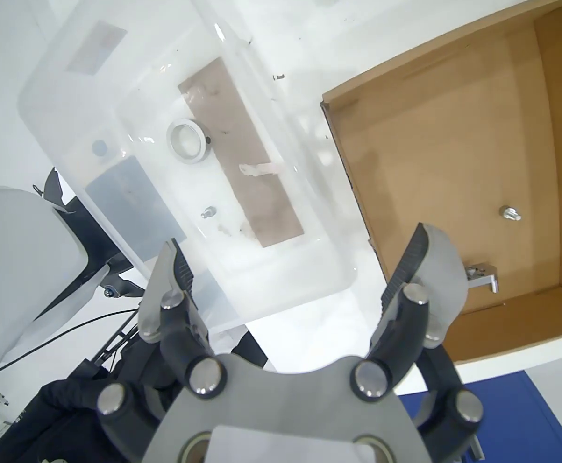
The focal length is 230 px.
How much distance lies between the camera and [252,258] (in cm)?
31.4

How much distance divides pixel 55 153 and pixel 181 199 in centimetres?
13.3

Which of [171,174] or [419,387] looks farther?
[419,387]

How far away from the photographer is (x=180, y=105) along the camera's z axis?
24.6cm

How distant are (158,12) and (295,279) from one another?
0.327 meters

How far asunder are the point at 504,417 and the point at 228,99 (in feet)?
3.624

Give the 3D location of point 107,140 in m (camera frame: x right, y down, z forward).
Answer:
(-0.202, -0.106, 0.249)

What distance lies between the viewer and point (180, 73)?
9.12 inches

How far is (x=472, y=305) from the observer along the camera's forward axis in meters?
0.283

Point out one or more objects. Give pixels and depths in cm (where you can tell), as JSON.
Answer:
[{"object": "plastic tray", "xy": [45, 83]}, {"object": "bolt", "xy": [511, 213], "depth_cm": 22.4}, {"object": "ring", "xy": [188, 142]}, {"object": "brown strip", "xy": [213, 97], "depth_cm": 23.8}]

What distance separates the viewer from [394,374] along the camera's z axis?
6.2 cm

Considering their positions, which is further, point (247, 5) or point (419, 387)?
point (419, 387)

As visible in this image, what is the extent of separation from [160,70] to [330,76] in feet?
0.604

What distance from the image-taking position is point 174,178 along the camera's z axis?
0.929 feet

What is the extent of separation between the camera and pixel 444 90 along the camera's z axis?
0.196 meters

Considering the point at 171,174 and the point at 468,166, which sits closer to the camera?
the point at 468,166

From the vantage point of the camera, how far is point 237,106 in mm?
238

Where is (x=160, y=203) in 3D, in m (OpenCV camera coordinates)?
(-0.160, -0.037, 0.297)
